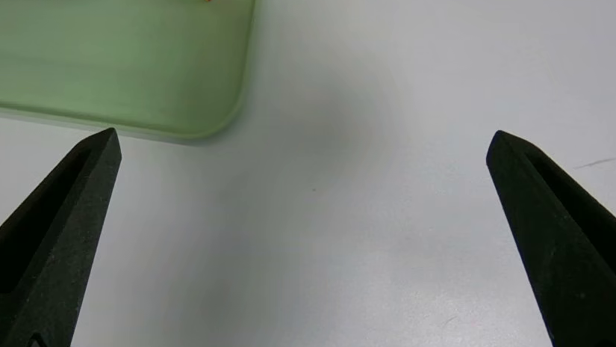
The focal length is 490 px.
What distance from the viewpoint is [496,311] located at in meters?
0.280

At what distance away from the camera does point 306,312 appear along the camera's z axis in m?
0.287

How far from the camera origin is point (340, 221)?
28.9cm

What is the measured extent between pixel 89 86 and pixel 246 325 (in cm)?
18.2

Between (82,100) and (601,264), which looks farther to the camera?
(82,100)

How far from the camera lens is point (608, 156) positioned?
27.9cm

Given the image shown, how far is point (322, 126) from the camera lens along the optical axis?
11.50 inches

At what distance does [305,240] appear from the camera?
0.950 ft

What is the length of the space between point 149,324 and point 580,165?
26.7 cm

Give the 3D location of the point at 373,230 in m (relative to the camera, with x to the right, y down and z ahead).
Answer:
(0.037, 0.033, 0.287)

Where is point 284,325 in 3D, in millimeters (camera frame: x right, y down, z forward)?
(-14, 90, 288)

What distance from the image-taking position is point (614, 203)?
27.8 centimetres

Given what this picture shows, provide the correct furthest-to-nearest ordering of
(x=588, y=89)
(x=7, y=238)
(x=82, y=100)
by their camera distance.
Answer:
(x=82, y=100)
(x=588, y=89)
(x=7, y=238)

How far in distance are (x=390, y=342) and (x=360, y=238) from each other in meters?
0.061

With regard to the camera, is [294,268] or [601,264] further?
[294,268]

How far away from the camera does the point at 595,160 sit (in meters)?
0.280

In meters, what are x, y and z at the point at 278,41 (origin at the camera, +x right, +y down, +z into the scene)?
(-0.019, -0.081, 0.297)

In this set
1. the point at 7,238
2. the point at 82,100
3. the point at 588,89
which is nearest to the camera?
the point at 7,238

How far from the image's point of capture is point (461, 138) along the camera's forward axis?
286mm

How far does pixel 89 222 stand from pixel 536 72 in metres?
0.264

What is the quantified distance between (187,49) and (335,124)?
0.342 ft

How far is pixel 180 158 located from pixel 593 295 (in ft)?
0.825

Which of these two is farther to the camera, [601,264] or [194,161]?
[194,161]
